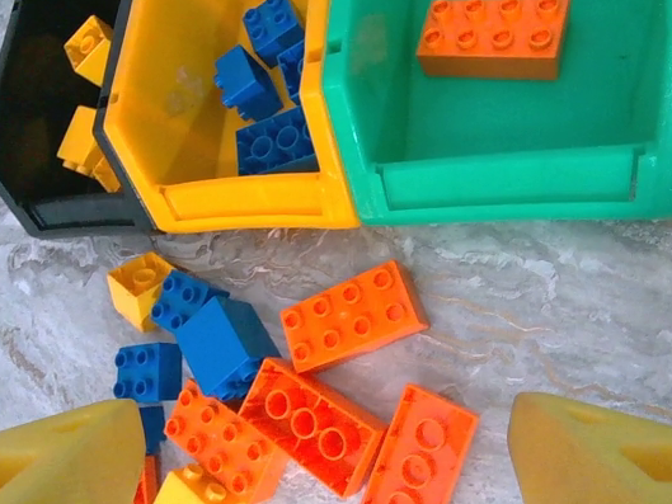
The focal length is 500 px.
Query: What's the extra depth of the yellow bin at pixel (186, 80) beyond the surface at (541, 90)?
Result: 0.050 m
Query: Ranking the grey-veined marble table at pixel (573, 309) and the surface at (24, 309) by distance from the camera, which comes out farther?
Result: the surface at (24, 309)
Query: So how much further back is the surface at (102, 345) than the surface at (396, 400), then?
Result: 0.089 m
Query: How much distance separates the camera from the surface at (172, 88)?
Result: 0.268 m
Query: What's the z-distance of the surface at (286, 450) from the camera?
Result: 0.224 m
